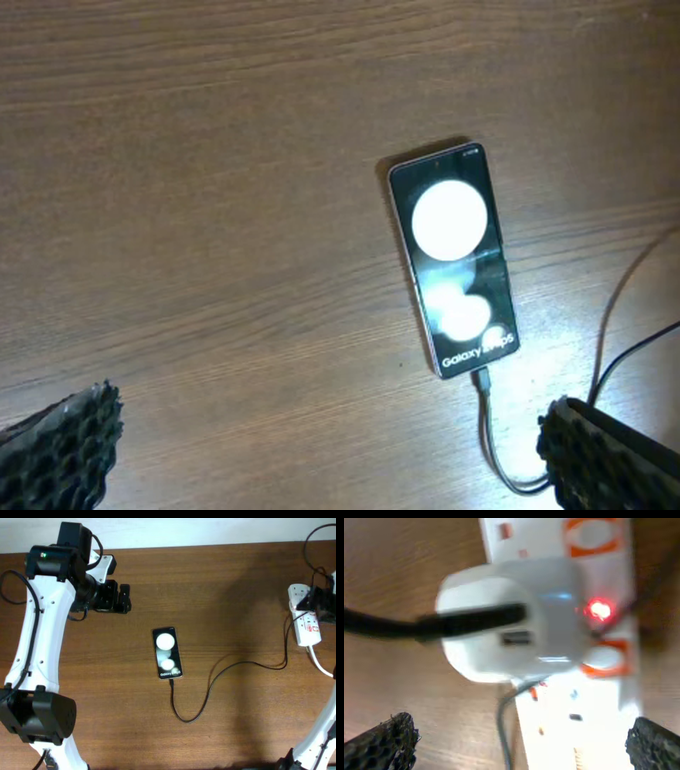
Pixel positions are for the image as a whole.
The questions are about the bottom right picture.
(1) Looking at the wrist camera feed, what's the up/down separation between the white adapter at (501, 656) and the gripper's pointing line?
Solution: up: 1.2 in
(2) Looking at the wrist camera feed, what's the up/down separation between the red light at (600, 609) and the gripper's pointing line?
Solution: up: 1.7 in
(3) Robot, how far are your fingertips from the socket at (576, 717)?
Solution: 1.4 in
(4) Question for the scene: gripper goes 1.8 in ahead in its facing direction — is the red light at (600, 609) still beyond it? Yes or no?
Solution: no
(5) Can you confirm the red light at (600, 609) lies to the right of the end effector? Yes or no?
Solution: yes
